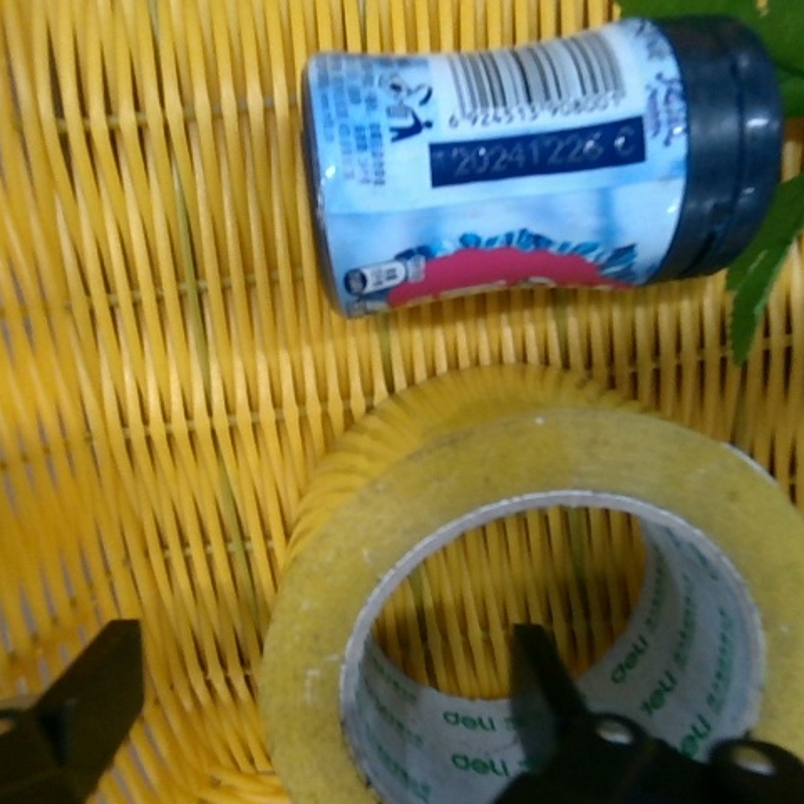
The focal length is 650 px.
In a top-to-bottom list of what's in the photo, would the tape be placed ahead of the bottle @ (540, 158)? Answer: No
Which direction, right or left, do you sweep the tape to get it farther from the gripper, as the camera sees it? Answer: Right
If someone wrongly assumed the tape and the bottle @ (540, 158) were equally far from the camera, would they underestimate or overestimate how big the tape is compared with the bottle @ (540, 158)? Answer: Underestimate
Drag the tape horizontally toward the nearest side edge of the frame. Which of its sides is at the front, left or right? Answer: Right
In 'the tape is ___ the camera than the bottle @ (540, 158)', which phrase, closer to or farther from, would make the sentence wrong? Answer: Closer to
